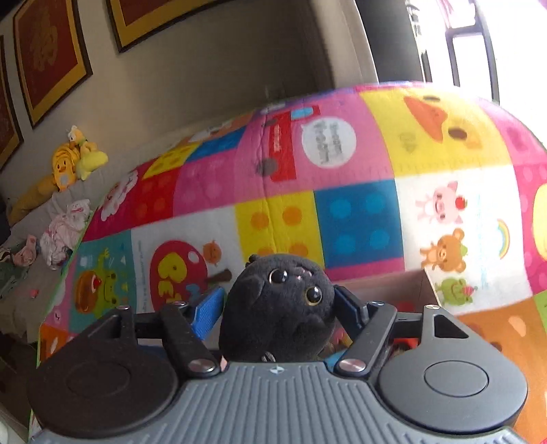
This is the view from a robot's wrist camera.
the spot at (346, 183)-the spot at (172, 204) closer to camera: spot at (346, 183)
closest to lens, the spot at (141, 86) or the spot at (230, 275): spot at (230, 275)
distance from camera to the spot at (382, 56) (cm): 62
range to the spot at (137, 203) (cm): 39
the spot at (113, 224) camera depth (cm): 40
